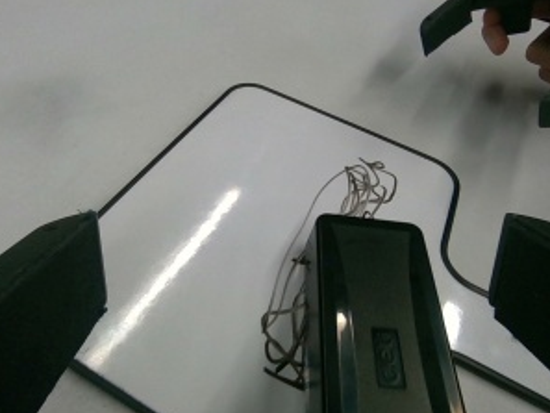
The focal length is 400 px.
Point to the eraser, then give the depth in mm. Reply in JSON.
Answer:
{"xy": [373, 319], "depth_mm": 152}

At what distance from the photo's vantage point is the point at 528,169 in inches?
10.85

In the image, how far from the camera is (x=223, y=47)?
31.3 centimetres

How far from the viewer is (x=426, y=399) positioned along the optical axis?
0.449 feet

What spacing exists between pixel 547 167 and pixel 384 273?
19.0 centimetres

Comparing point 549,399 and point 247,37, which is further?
point 247,37

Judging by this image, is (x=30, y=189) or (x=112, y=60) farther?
(x=112, y=60)

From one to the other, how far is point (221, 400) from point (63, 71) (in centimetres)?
23.7

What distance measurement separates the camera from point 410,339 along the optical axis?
0.149 metres

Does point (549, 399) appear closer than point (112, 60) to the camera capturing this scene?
Yes

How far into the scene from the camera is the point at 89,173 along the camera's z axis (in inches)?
8.54

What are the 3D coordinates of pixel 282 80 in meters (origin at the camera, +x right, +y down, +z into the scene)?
(0.005, -0.094, 0.298)

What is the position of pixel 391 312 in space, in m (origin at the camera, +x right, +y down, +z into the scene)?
(0.044, 0.040, 0.155)

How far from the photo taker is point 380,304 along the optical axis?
0.156 m

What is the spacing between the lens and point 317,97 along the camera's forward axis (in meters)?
0.291

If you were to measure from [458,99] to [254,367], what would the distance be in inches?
10.31

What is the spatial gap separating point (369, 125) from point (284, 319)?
159 millimetres

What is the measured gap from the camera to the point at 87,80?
0.871ft
